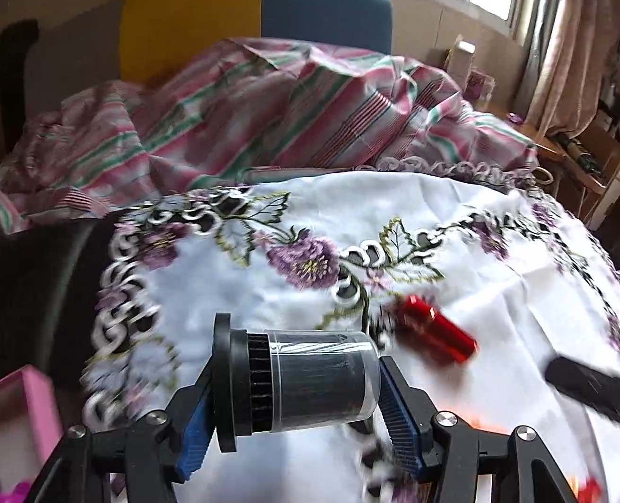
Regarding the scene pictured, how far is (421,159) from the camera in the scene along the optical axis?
405 millimetres

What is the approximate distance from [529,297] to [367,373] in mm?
267

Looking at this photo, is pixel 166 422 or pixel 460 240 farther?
pixel 460 240

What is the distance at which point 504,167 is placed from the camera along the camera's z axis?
422mm

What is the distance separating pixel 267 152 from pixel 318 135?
86 millimetres

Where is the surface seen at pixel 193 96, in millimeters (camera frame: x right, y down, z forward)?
(-214, -300, 463)

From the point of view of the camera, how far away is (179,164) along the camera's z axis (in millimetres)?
438

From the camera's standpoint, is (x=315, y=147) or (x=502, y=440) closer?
(x=502, y=440)

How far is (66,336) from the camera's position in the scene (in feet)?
0.568

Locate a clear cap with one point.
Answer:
(303,381)

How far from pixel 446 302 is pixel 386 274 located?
6.2 cm

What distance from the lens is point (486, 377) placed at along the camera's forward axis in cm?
19.4

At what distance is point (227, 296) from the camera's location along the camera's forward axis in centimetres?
22.0

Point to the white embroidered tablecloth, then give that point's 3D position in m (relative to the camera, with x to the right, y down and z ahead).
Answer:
(492, 294), at (0.185, 0.038, 0.250)

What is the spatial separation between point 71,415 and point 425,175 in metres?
0.453

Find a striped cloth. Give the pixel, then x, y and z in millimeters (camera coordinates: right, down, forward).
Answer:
(256,114), at (-87, -231, 443)

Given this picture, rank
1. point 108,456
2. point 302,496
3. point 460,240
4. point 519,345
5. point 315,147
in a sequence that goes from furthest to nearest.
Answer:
point 315,147
point 460,240
point 519,345
point 302,496
point 108,456

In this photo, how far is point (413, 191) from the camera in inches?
13.47

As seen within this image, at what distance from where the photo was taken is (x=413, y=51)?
0.931 m

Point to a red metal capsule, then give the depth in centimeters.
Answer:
(435, 334), 20.1 centimeters

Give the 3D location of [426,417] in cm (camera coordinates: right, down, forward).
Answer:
(3.7, 5.0, 7.4)
